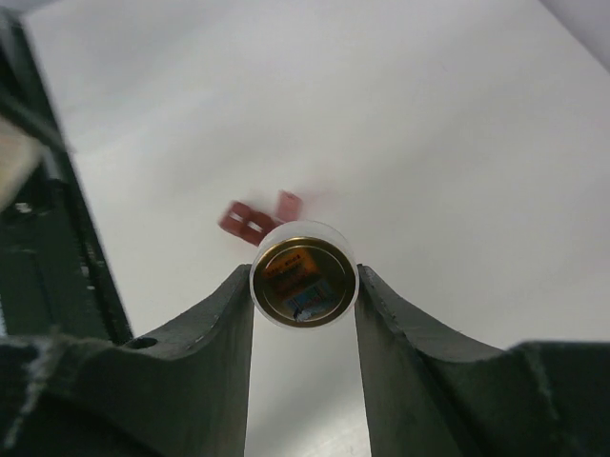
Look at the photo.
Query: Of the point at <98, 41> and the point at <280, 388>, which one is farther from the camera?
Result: Between the point at <280, 388> and the point at <98, 41>, the greater distance from the camera belongs to the point at <98, 41>.
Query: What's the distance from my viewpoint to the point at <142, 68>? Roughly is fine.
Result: Relative to the camera, the point at <142, 68> sits at a depth of 56 cm.
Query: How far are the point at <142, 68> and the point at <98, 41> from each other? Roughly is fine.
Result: The distance of the point at <142, 68> from the point at <98, 41> is about 10 cm.
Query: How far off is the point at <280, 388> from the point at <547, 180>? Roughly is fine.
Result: Measured in 3D, the distance from the point at <547, 180> to the point at <280, 388> is 49 cm.
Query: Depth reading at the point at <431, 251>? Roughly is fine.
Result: The estimated depth of the point at <431, 251> from the camera is 44 cm.
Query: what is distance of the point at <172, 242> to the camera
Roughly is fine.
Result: The distance from the camera to the point at <172, 242> is 48 cm.
